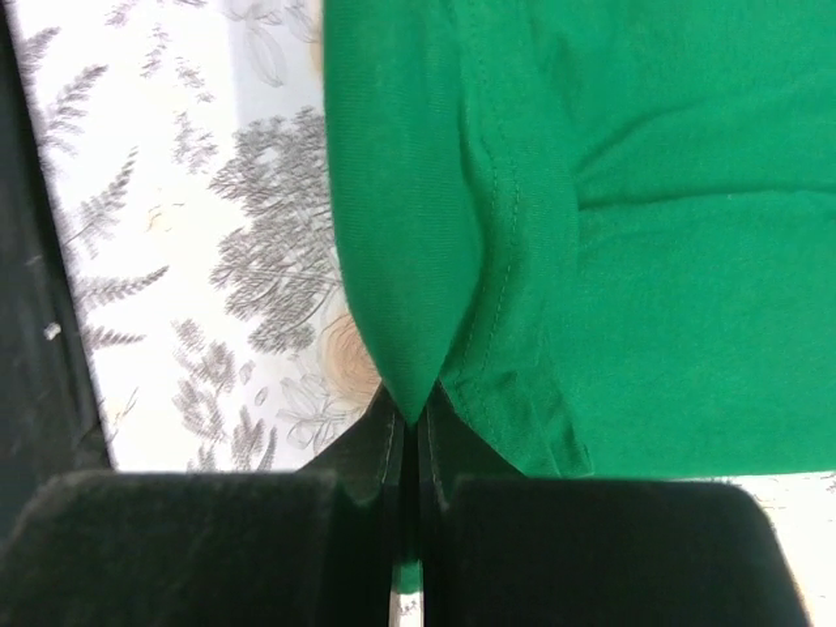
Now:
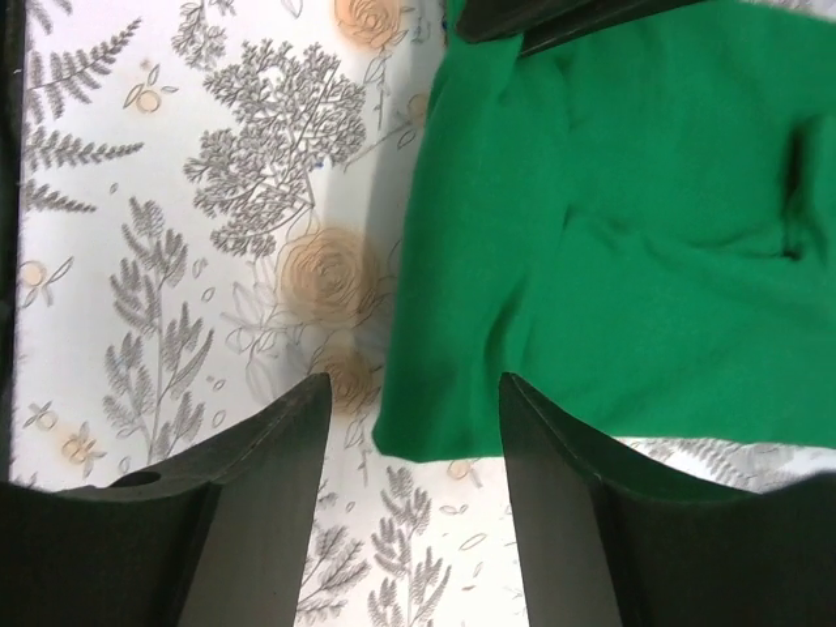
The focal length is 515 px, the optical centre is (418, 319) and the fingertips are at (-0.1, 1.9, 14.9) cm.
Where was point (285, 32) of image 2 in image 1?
[271, 106]
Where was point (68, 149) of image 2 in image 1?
[108, 290]
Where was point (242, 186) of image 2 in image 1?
[267, 281]
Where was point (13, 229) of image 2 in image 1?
[86, 375]
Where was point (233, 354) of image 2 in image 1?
[297, 450]
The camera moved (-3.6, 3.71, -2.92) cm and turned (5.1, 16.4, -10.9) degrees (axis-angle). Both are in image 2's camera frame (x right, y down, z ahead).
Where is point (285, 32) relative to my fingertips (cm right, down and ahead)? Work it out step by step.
Match in image 1: (271, 106)
Lens distortion: small
Without the rotation = (271, 106) rotated by (-5.1, -16.4, 10.9) degrees = (148, 96)
Disparity in x = 148 - 285 = -137 px
Pixels from centre = 148 - 418 = -270 px
Depth = (focal length * move right - pixels from centre * move ahead) / disparity = (515 * (-3.6) - (-270) * (-2.92)) / (-137) = (-1854 - 788.4) / (-137) = -2642.4 / (-137) = 19.3 cm
Right of the camera = (x - centre x) * depth / focal length = (285 - 418) * 19.3 / 515 = -5.0 cm
Down from the camera = (y - centre y) * depth / focal length = (32 - 319) * 19.3 / 515 = -10.8 cm
From the fingertips = (right, down, depth) - fingertips = (-5.0, -10.8, 19.3) - (-0.1, 1.9, 14.9) = (-4.9, -12.7, 4.4) cm
Between the fingers? no
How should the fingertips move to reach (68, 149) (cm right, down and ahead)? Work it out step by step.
Match in image 1: (108, 290)
Lens distortion: small
Without the rotation = (108, 290) rotated by (-5.1, -16.4, 10.9) degrees = (-128, 245)
Disparity in x = -128 - 68 = -196 px
Pixels from centre = -128 - 418 = -546 px
Depth = (focal length * move right - pixels from centre * move ahead) / disparity = (515 * (-3.6) - (-546) * (-2.92)) / (-196) = (-1854 - 1594.32) / (-196) = -3448.32 / (-196) = 17.6 cm
Right of the camera: about -12.1 cm
Down from the camera: about -5.9 cm
From the fingertips = (right, down, depth) - fingertips = (-12.1, -5.9, 17.6) - (-0.1, 1.9, 14.9) = (-12.0, -7.8, 2.7) cm
Between the fingers? no
